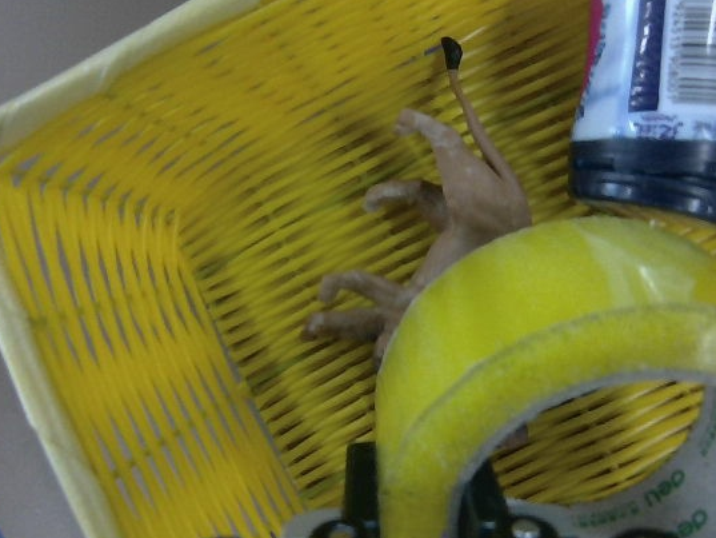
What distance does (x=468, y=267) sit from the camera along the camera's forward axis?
14.6cm

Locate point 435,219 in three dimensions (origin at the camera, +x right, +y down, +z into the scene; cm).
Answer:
(2.6, -1.7, 20.7)

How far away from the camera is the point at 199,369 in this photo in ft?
0.706

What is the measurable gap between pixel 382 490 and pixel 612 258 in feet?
0.223

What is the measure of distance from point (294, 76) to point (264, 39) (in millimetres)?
22

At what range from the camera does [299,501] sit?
0.226 meters

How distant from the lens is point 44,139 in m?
0.178

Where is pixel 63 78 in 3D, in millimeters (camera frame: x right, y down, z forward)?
(-79, -51, 167)

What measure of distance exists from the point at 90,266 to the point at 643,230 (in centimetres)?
15.9

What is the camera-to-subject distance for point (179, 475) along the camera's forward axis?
194mm

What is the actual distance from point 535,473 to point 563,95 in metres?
0.132

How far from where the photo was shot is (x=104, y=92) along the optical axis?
0.562ft

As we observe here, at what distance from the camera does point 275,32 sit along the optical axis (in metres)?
0.175

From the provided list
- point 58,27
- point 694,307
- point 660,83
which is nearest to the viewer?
point 694,307

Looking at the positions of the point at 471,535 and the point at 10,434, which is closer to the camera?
the point at 471,535

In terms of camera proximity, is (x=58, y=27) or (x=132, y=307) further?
(x=58, y=27)

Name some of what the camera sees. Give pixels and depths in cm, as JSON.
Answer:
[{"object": "small bottle", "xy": [666, 58], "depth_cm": 16.1}, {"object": "tape", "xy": [539, 314], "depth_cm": 12.0}]

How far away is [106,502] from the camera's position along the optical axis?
6.79 inches
